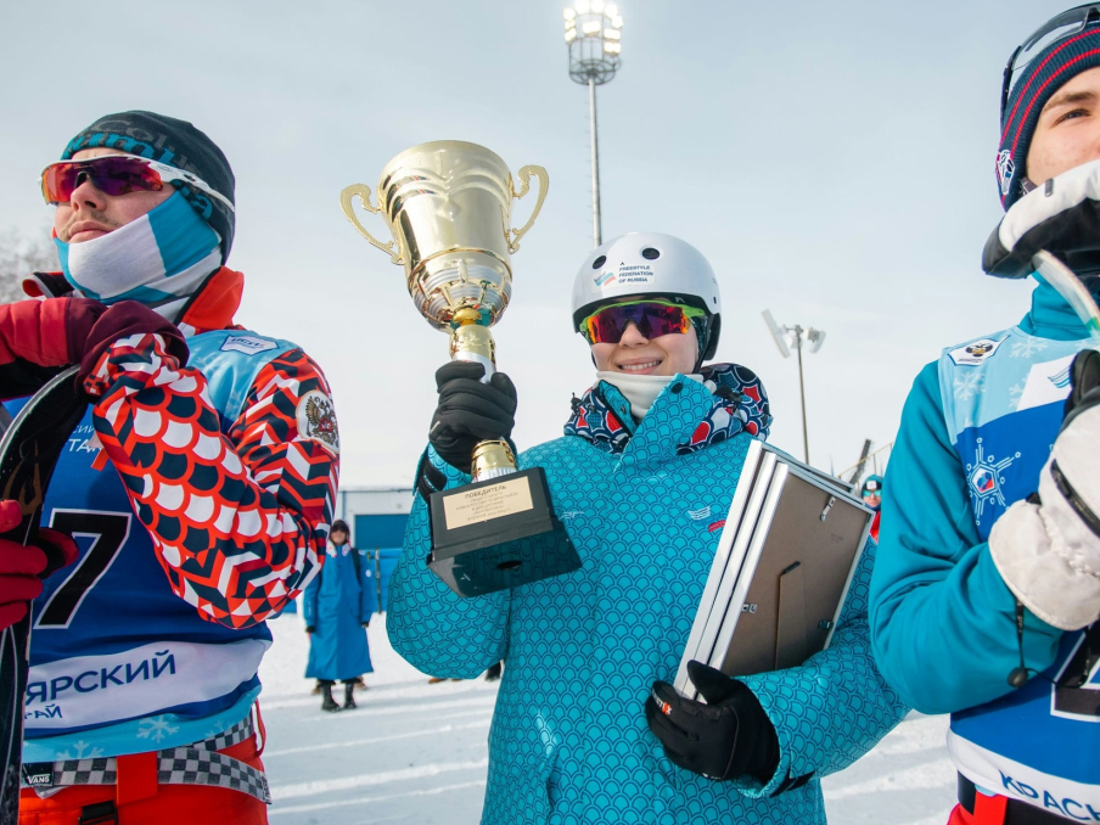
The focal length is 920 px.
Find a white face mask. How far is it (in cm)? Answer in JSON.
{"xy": [145, 259], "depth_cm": 102.7}
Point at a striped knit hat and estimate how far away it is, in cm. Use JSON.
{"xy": [1070, 67], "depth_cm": 82.9}
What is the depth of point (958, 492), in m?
0.78
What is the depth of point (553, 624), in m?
1.03
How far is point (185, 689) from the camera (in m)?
0.89
